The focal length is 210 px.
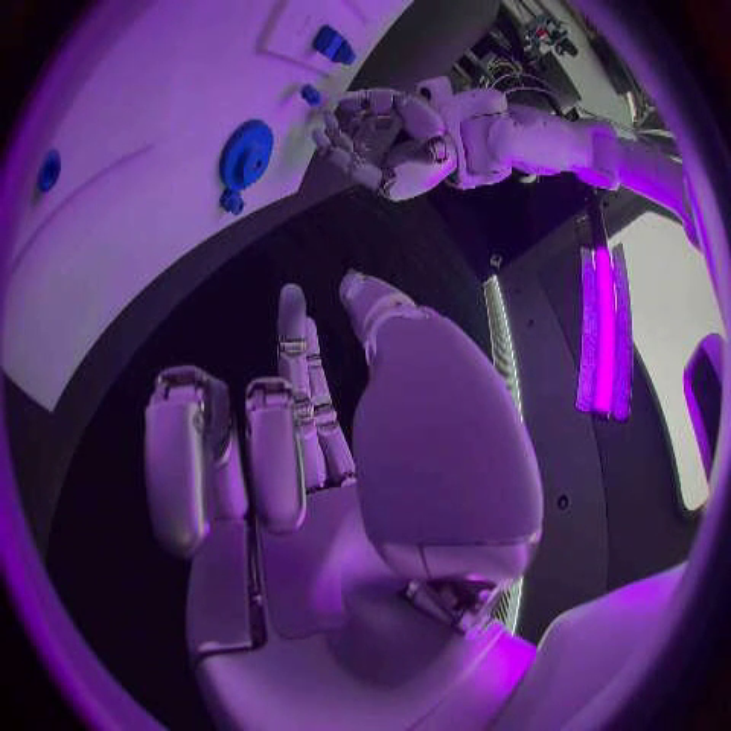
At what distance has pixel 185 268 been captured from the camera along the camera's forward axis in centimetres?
17.7

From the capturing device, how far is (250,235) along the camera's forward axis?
272 mm

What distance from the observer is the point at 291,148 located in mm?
193

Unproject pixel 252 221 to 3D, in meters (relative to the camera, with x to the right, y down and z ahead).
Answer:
(-0.163, -0.171, 0.255)

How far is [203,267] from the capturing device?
0.208 metres

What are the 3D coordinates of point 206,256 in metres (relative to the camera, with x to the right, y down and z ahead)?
(-0.196, -0.109, 0.203)

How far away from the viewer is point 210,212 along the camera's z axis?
151 millimetres

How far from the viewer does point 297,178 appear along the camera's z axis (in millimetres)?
264

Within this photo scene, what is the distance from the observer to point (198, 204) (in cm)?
12.9

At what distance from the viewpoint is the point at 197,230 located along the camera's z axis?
0.148m

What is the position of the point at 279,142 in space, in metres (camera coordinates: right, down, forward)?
(-0.091, -0.197, 0.167)

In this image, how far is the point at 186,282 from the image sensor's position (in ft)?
0.625

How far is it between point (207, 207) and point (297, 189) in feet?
0.627
